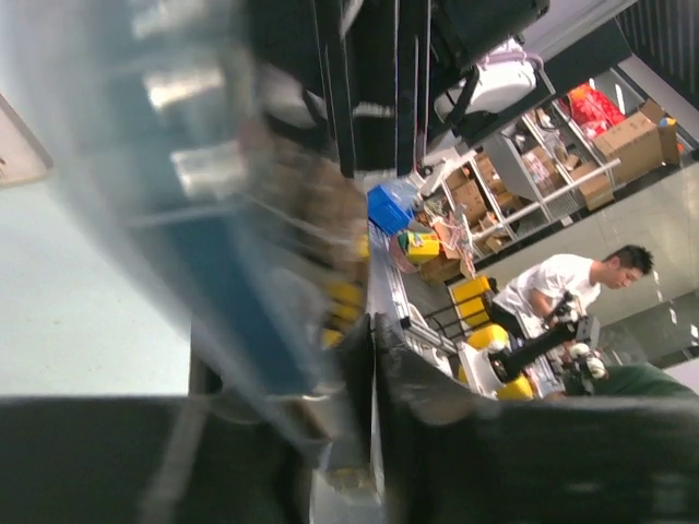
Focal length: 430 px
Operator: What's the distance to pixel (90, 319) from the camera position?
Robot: Maybe 39.0 cm.
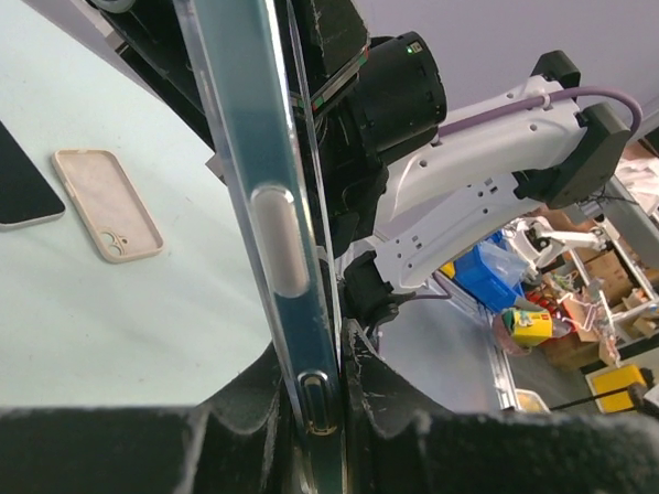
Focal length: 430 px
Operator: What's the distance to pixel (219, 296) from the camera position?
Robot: Maybe 54.2 cm.
